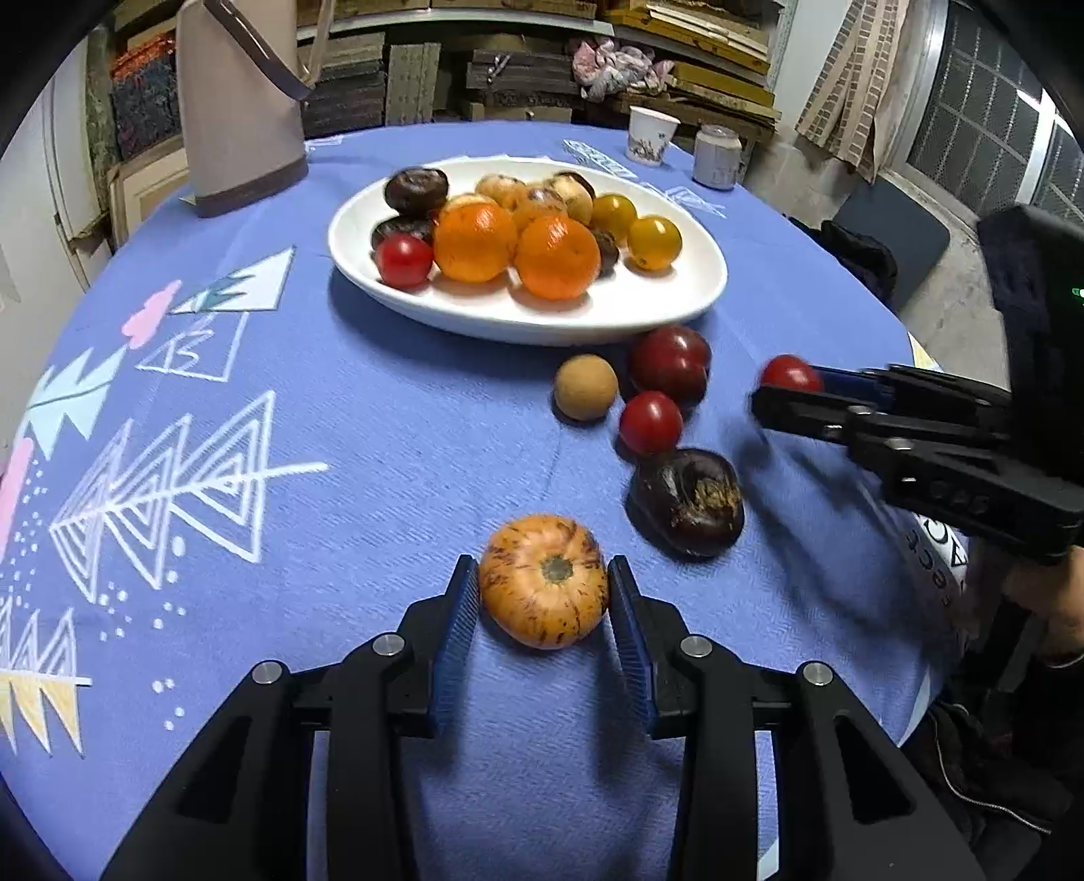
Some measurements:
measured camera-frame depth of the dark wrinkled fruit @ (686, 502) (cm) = 14
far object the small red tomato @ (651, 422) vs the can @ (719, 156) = can
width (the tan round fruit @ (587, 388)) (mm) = 28
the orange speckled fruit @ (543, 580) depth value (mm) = 109
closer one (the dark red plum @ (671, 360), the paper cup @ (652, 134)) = dark red plum
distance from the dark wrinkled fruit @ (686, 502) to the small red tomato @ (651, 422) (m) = 0.04
